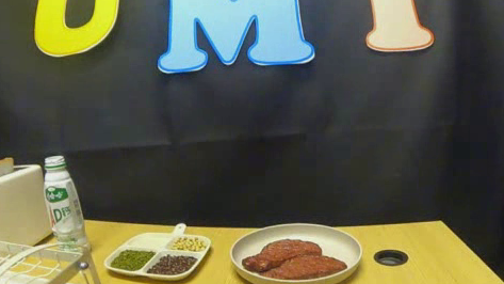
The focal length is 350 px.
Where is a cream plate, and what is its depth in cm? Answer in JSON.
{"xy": [338, 245], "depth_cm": 56.4}
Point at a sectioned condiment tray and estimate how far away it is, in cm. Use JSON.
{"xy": [149, 242], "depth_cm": 58.9}
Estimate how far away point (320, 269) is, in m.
0.47
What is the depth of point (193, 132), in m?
0.78
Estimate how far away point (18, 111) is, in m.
0.76
